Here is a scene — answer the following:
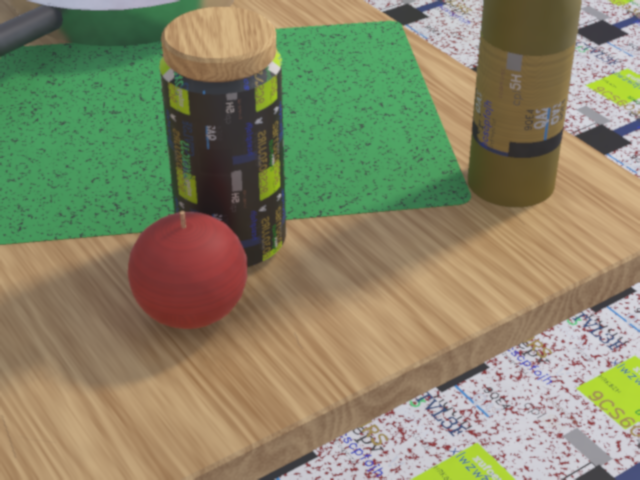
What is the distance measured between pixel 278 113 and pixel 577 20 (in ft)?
0.636

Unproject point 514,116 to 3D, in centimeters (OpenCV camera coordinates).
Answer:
(12.3, -7.8, 74.1)

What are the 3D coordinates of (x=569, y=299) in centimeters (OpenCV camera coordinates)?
(15.5, 3.7, 72.6)

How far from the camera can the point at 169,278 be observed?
2.134ft

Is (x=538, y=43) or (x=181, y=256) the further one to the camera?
(x=538, y=43)

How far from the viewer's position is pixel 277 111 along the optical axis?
0.680 meters

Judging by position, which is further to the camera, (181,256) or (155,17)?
(155,17)

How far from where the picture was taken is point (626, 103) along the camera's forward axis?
95.06 inches

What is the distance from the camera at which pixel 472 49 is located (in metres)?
2.595

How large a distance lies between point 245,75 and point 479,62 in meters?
0.174

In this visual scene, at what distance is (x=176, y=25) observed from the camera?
0.669m

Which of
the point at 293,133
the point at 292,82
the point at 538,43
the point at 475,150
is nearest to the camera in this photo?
the point at 538,43

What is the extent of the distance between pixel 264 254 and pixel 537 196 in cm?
19.2

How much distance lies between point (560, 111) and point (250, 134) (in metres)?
0.210

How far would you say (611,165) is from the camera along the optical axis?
0.823m

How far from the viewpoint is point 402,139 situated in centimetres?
84.9

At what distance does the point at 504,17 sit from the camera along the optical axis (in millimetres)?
706
